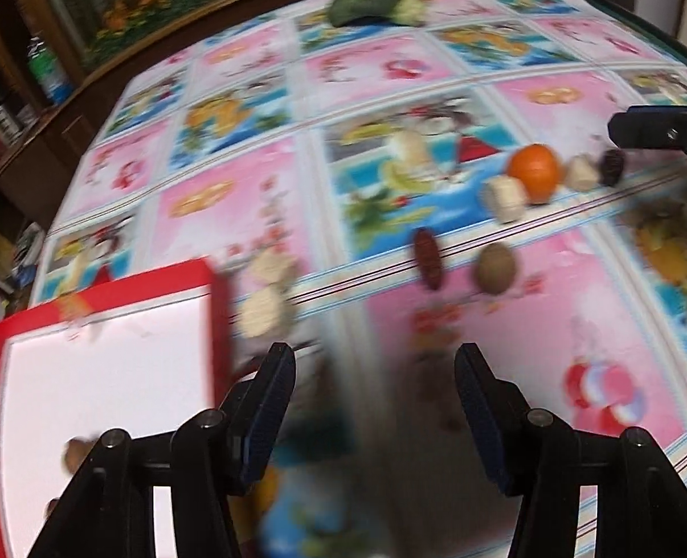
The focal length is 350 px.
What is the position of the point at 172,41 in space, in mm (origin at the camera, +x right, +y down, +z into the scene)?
(-609, -788, 892)

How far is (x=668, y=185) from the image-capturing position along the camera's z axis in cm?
15.0

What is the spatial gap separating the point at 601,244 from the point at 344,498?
0.17m

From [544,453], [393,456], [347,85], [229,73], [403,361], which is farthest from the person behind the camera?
[229,73]

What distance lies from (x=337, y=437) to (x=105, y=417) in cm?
14.0

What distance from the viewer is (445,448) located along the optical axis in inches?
4.93

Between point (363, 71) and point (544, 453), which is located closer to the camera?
point (544, 453)

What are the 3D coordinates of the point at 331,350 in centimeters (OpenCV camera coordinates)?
(-0.6, 3.3, 16.0)

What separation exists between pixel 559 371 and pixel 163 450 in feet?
0.48

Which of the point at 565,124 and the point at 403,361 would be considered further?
the point at 565,124

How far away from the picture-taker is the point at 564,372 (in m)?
0.12

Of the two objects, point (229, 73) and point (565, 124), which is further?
point (229, 73)

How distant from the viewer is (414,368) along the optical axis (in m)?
0.15

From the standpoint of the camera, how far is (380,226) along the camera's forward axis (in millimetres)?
189

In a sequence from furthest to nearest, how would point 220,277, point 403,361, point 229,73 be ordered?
point 229,73 → point 220,277 → point 403,361

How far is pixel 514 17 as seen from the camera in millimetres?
306

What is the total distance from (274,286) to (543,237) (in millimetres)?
138

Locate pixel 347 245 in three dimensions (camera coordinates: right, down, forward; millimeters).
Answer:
(2, -18, 188)

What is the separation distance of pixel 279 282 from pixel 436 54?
0.869 ft

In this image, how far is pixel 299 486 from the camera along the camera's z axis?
131 mm

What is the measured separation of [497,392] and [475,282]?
8.2 centimetres

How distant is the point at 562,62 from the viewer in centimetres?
23.7

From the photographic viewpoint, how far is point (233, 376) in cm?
16.3
